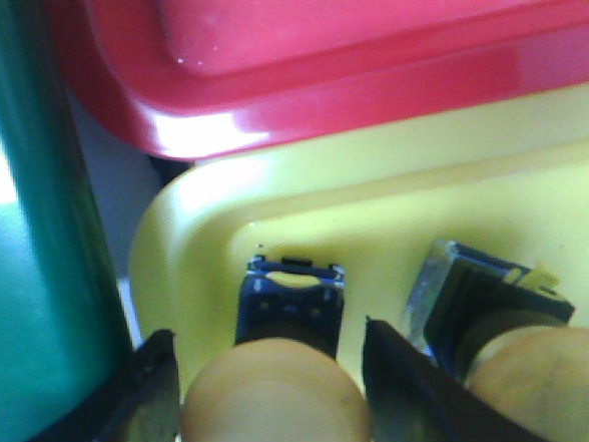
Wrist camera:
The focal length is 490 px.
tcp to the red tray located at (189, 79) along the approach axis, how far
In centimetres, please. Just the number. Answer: 6.2
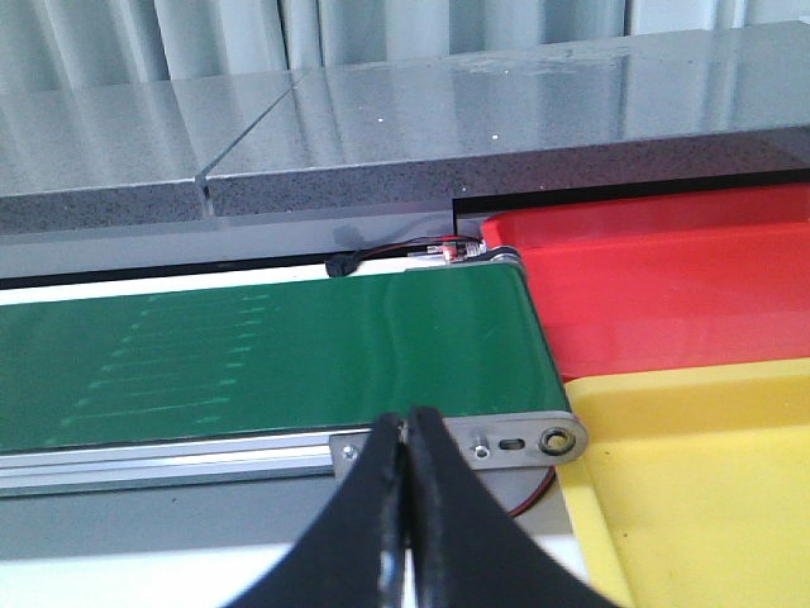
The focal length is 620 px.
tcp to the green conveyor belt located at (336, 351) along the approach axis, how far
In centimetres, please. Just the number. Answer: 20.8
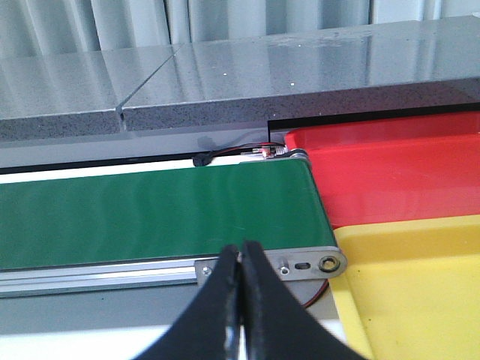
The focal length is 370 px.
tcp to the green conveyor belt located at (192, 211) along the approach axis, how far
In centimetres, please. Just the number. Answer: 20.9
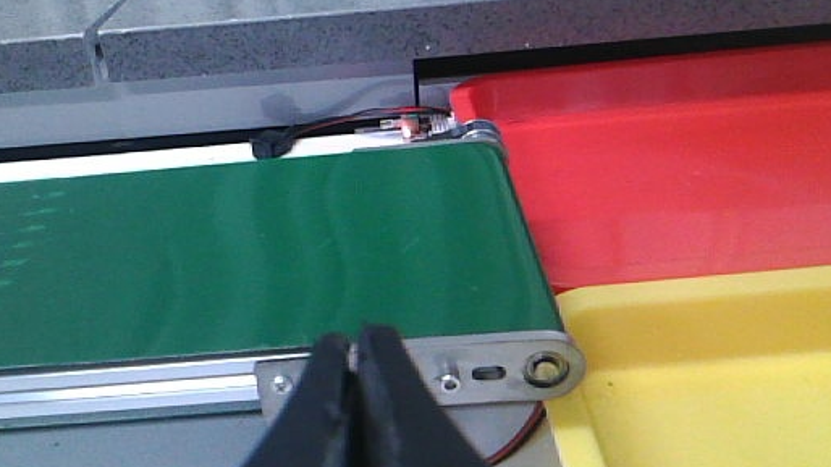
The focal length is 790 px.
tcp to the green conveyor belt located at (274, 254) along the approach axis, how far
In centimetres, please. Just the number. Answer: 20.8
